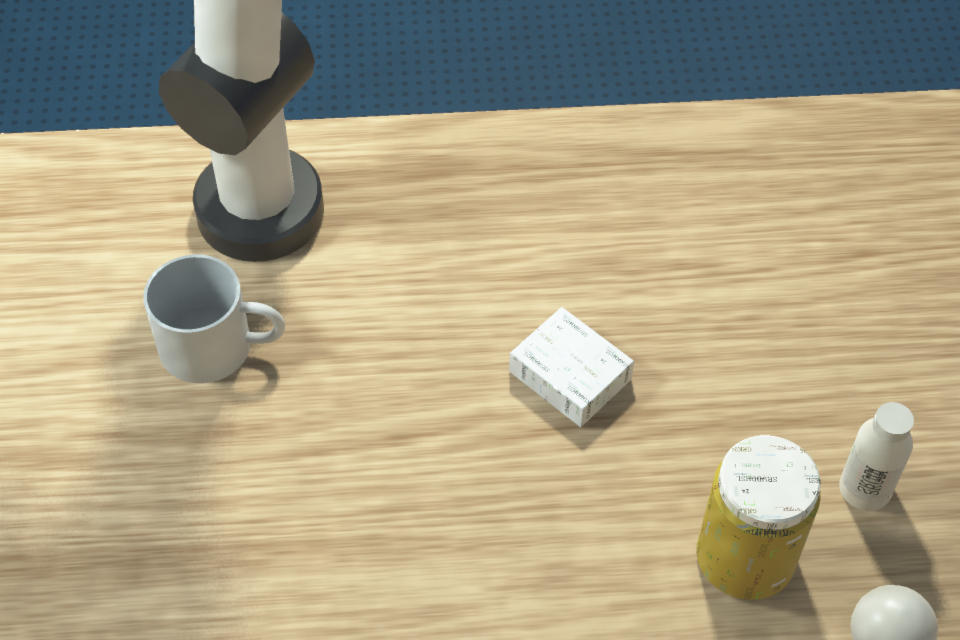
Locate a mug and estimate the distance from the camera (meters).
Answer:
[199,305], 1.458 meters

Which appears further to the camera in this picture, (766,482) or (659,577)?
(659,577)

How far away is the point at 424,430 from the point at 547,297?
18.2cm

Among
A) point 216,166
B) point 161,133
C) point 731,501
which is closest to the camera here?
point 731,501

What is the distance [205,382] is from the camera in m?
1.42

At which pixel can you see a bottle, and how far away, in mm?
[878, 458], 1284 mm

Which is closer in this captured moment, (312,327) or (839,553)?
(839,553)

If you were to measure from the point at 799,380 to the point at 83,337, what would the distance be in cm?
64.9

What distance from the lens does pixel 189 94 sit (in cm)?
133.9

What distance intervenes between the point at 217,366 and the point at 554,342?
0.30 metres

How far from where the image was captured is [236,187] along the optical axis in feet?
4.74

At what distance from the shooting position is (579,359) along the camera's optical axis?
139.9 centimetres

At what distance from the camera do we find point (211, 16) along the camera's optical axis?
126.5cm

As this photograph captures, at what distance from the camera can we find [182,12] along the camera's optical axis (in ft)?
8.47

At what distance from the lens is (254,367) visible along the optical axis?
4.688 ft

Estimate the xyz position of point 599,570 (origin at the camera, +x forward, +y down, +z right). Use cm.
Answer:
(131.6, 20.8, 9.9)

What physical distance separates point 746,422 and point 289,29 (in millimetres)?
524

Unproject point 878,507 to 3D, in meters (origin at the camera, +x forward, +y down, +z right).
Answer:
(1.347, 0.159, 0.338)

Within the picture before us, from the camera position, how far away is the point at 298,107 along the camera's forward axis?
2.46 metres
